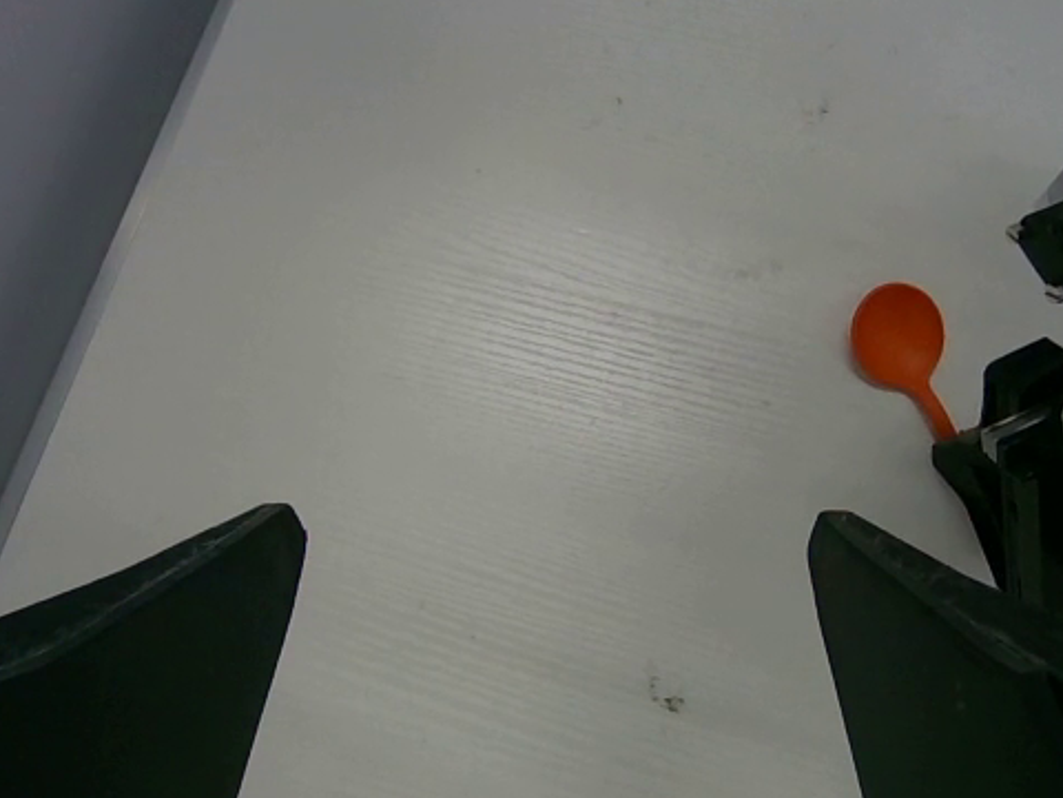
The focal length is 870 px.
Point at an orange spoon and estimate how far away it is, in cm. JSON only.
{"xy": [900, 338], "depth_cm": 36.5}
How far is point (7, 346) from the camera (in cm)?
38.6
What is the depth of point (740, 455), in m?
0.362
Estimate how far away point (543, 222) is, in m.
0.383
